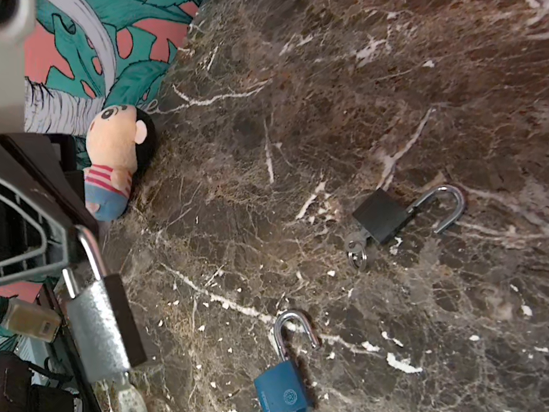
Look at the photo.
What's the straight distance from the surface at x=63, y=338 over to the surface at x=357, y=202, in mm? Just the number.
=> 484
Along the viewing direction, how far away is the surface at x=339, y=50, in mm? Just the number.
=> 437
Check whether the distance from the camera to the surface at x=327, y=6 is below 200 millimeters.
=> no
